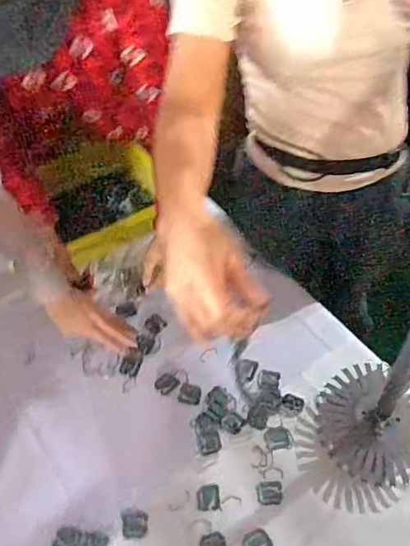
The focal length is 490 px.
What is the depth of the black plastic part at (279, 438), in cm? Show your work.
Edges: (263, 438), (291, 438)
Actual span ≈ 4.8 cm
Apparent span = 291 - 263 = 28 px
Depth = focal length · actual span / apparent span = 490 · 4.8 / 28 = 84.0 cm
